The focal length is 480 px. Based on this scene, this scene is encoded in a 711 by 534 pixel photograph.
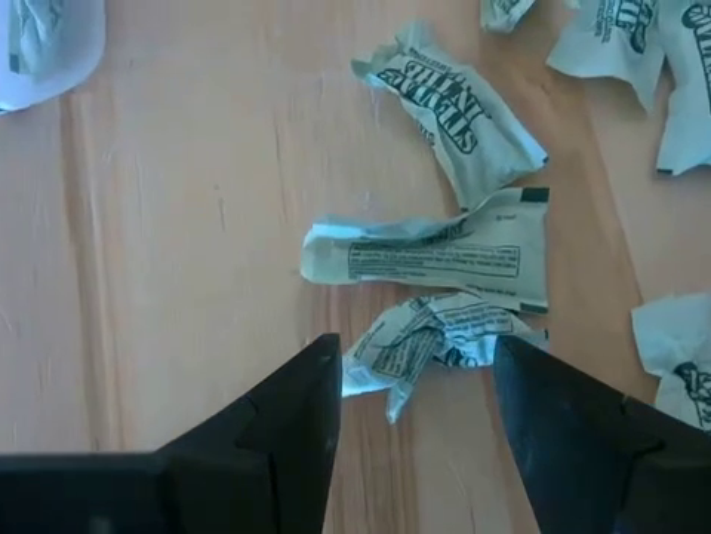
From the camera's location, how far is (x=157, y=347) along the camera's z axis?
12.6cm

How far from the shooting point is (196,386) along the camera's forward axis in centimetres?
12.3

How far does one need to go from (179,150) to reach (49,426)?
8.0cm

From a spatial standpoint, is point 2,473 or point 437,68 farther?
point 437,68

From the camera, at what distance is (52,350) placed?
12.9 cm

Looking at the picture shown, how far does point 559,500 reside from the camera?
0.247 feet

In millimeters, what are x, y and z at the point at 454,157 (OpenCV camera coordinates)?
(25, -27, 119)

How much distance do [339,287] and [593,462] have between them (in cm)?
7.3

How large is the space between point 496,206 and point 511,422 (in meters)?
0.053

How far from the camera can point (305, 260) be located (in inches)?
4.83

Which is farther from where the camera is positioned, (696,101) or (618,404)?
(696,101)

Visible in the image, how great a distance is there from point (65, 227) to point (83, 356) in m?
0.036

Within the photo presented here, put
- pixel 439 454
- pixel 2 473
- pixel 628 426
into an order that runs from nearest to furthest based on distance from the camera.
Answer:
pixel 2 473 < pixel 628 426 < pixel 439 454

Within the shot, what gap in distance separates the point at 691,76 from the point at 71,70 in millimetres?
167

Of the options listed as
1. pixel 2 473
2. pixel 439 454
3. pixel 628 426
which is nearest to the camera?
pixel 2 473

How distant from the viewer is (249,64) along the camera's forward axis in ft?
0.455

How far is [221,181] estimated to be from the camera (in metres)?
0.133

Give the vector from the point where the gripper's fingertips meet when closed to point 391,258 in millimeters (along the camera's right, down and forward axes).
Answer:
(-6, -22, 11)

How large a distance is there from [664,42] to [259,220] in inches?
4.61

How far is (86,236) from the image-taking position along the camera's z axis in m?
0.134

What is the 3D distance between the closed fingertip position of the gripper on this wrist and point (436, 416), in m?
0.018

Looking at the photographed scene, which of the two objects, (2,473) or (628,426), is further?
(628,426)

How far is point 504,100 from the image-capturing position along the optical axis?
12.9 cm

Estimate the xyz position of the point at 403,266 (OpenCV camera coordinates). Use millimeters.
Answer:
(12, 0, 119)

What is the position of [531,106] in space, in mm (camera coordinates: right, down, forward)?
(48, -44, 128)

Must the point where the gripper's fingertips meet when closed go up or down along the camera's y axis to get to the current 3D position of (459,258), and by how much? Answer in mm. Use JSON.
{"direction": "up", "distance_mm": 22}

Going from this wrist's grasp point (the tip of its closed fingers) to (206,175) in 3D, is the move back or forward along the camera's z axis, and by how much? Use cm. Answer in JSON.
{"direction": "forward", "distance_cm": 2.5}
